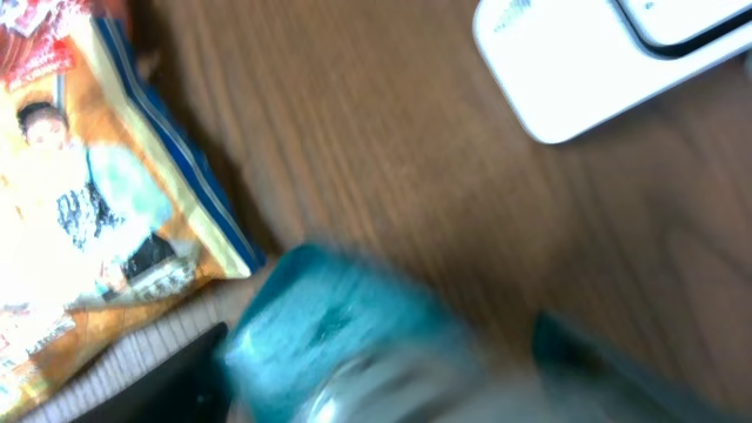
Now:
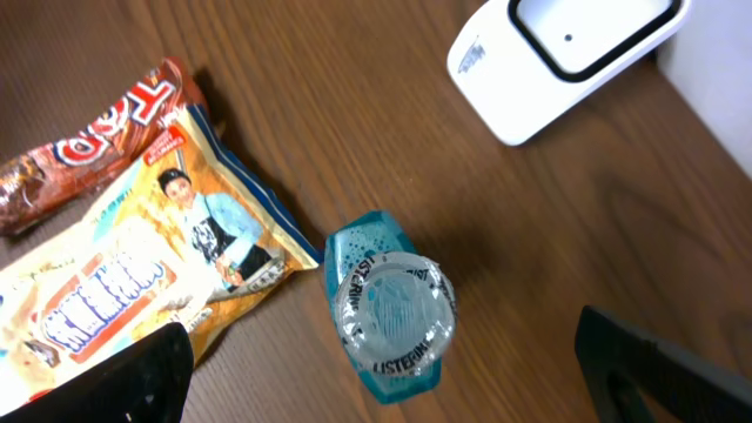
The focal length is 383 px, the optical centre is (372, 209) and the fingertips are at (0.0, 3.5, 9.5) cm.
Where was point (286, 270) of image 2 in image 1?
[197, 278]
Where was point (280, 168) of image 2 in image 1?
[225, 128]
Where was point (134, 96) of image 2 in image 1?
out of view
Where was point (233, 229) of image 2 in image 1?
[124, 205]
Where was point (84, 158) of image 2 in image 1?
out of view
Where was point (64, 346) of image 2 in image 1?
out of view
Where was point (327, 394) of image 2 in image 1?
out of view
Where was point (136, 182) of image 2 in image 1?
out of view
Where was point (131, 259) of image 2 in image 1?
out of view
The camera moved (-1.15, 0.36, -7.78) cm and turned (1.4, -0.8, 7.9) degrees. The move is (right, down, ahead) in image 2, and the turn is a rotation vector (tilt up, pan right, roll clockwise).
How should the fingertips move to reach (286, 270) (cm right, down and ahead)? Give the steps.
Same point in image 1: (197, 278)
Lens distortion: small
With the camera's turn undone = (197, 278) rotated by (-1.4, 0.8, -7.9) degrees = (214, 310)
Disparity in x = 214 - 286 = -72 px
Pixels from centre = 214 - 372 = -158 px
Depth = (focal length * move right - pixels from centre * move ahead) / disparity = (383 * (-1.15) - (-158) * (-7.78)) / (-72) = (-440.45 - 1229.24) / (-72) = -1669.69 / (-72) = 23.2 cm
Right of the camera = (x - centre x) * depth / focal length = (286 - 372) * 23.2 / 383 = -5.2 cm
Down from the camera = (y - centre y) * depth / focal length = (270 - 209) * 23.2 / 383 = 3.7 cm
Offset = (right, down, depth) - fingertips = (-5.2, 3.7, 23.2) - (0.0, 3.5, 9.5) = (-5.2, 0.2, 13.7) cm
Between the fingers? no
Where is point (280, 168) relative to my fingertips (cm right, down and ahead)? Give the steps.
Same point in image 1: (225, 128)
Lens distortion: small
With the camera's turn undone = (225, 128) rotated by (-1.4, 0.8, -7.9) degrees = (223, 158)
Disparity in x = 223 - 280 = -57 px
Pixels from centre = 223 - 372 = -149 px
Depth = (focal length * move right - pixels from centre * move ahead) / disparity = (383 * (-1.15) - (-149) * (-7.78)) / (-57) = (-440.45 - 1159.22) / (-57) = -1599.67 / (-57) = 28.1 cm
Right of the camera = (x - centre x) * depth / focal length = (280 - 372) * 28.1 / 383 = -6.7 cm
Down from the camera = (y - centre y) * depth / focal length = (168 - 209) * 28.1 / 383 = -3.0 cm
Offset = (right, down, depth) - fingertips = (-6.7, -3.0, 28.1) - (0.0, 3.5, 9.5) = (-6.7, -6.5, 18.6) cm
Between the fingers? no
